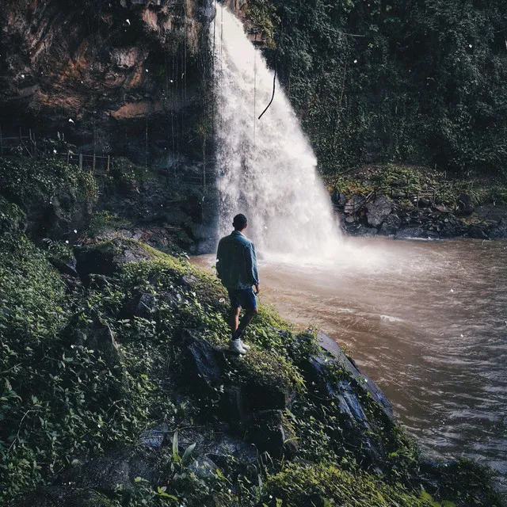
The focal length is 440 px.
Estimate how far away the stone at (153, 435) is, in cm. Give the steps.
Opposite edges: (140, 436), (165, 436)
Physical size ≈ 23.2 cm
Apparent size = 165 - 140 = 25 px
Distance = focal length * physical size / apparent size = 440 * 23.2 / 25 = 408.3 cm
